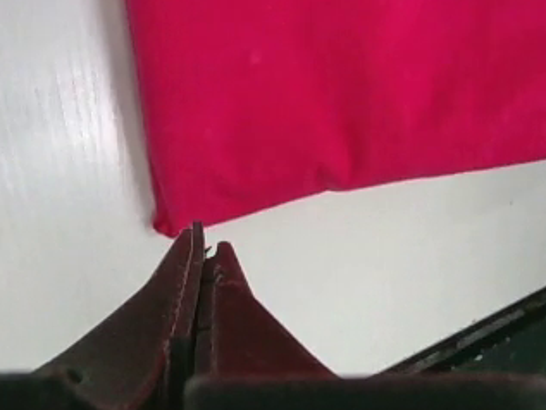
(1) Camera distance of the point at (x=59, y=197) in centimetres?
Solution: Approx. 23.2cm.
(2) Which of the point at (x=533, y=354) and the point at (x=171, y=95) is at the front, depth-wise?
Solution: The point at (x=171, y=95).
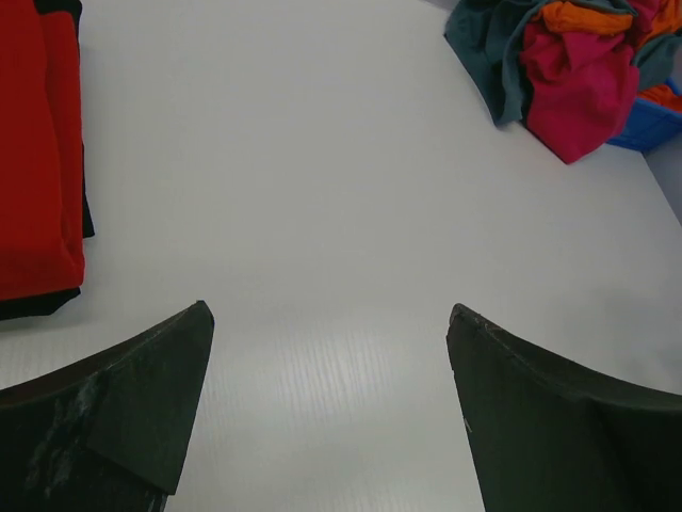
(3) Camera distance of the point at (x=230, y=381) in centimetres?
Solution: Approx. 26.0cm.
(4) Which of the point at (x=354, y=64) and the point at (x=203, y=441) is at the front, depth-wise?
Solution: The point at (x=203, y=441).
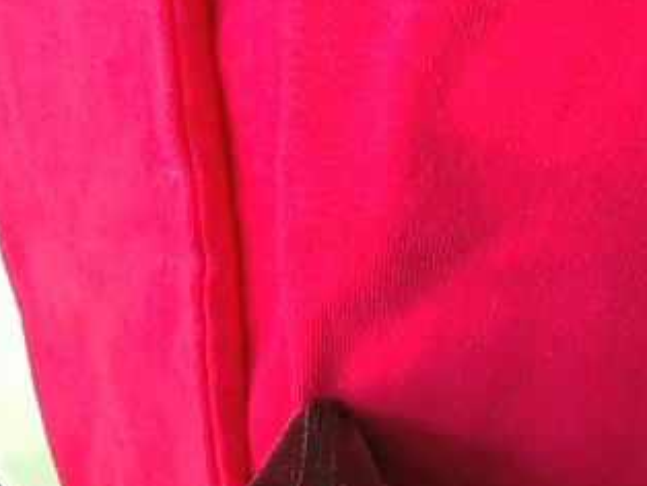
(5) Camera distance of the point at (x=474, y=406) in centimetres?
Solution: Approx. 11.3cm.
(6) Which of the point at (x=36, y=239) and the point at (x=252, y=414) is at the front, depth-wise?
Solution: The point at (x=252, y=414).
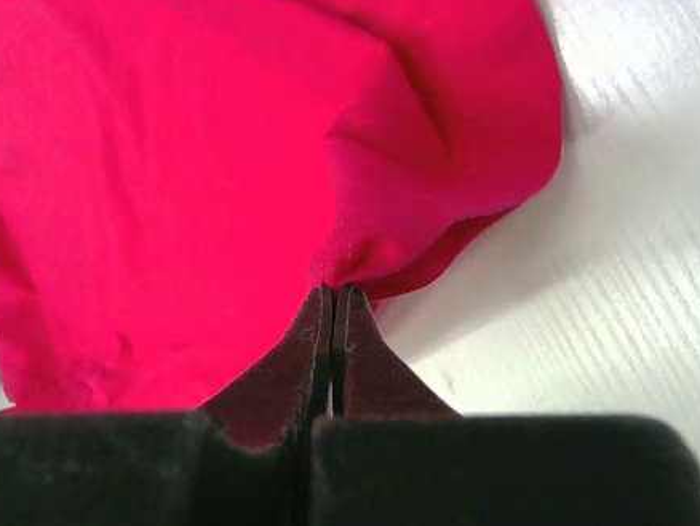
(7) Camera distance of the point at (x=443, y=155) in centimetres?
Solution: Approx. 22.2cm.
(8) Which of the point at (x=369, y=7) and the point at (x=668, y=181) is at the front, depth-wise?
Solution: The point at (x=668, y=181).
